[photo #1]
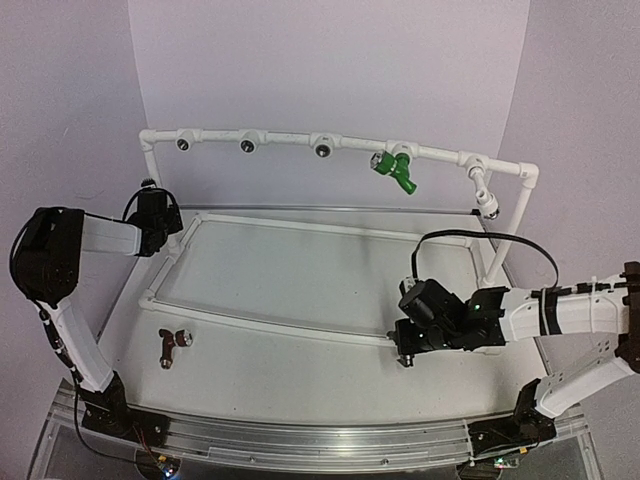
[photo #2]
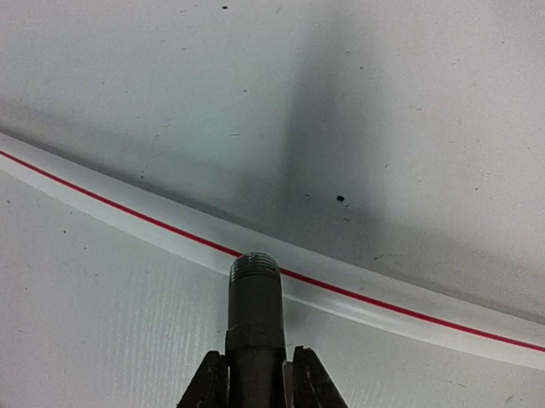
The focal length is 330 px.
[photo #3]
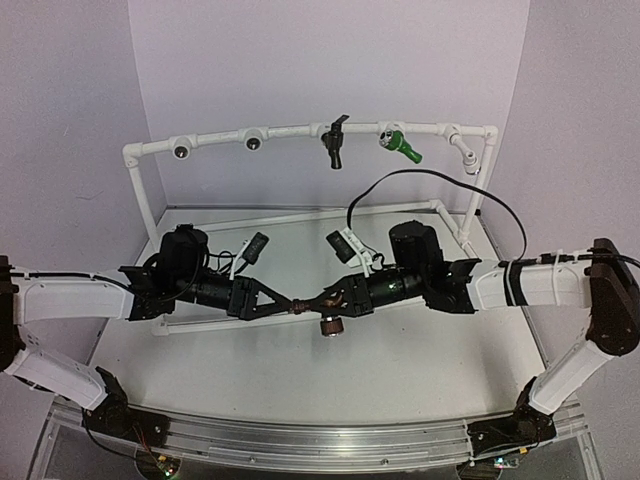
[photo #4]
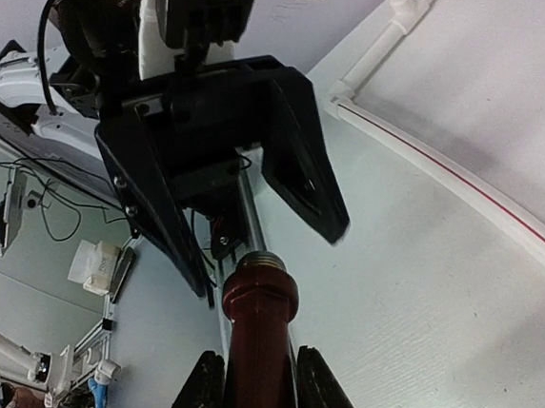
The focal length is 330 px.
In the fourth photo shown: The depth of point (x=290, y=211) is 45 cm.
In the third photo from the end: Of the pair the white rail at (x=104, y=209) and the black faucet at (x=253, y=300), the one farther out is the white rail.
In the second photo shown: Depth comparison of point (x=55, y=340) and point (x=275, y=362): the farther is point (x=55, y=340).
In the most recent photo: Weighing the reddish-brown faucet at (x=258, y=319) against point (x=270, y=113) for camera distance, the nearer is the reddish-brown faucet at (x=258, y=319).
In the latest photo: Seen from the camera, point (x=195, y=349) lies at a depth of 45 cm.
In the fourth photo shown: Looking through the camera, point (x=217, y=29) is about 13 cm away.
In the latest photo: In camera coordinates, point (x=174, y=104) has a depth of 14 cm.
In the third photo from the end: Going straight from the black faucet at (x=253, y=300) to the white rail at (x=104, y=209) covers 13 cm.
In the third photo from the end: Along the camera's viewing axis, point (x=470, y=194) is 17 cm out.
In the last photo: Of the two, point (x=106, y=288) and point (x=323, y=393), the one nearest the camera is point (x=323, y=393).
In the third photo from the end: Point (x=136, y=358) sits 17 cm from the camera.
